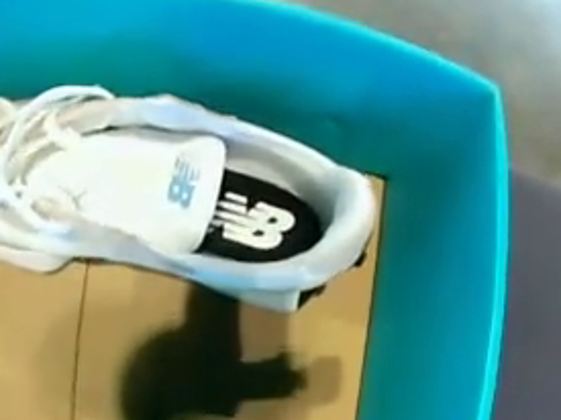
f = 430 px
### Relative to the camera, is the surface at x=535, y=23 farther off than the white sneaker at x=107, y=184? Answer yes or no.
yes

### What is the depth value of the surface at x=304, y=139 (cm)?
30.8 cm

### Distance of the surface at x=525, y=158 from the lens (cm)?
147.1 cm

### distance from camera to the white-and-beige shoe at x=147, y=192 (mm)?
208 mm

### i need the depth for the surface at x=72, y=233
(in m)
0.185 m

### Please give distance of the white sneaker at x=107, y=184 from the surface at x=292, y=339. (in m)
0.169 m

